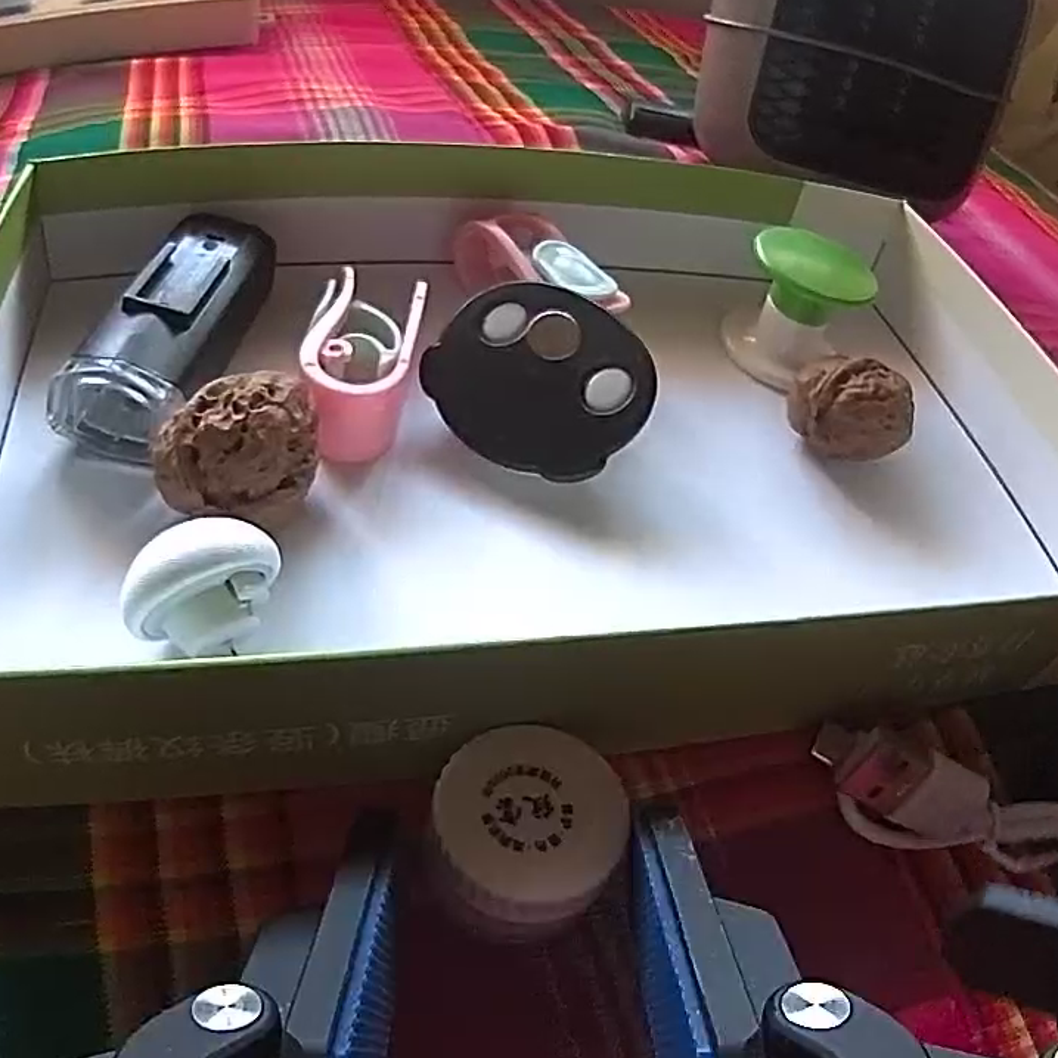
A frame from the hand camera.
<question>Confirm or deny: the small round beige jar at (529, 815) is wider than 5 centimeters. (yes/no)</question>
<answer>No</answer>
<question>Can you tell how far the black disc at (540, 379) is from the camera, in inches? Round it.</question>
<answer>About 7 inches</answer>
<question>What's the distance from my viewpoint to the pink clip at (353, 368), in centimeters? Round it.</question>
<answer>About 18 centimeters</answer>
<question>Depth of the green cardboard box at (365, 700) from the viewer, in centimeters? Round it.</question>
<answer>About 11 centimeters</answer>
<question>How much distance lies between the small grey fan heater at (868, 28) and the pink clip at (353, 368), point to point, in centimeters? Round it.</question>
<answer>About 22 centimeters</answer>
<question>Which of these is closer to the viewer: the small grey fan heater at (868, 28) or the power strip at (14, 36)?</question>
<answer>The small grey fan heater</answer>
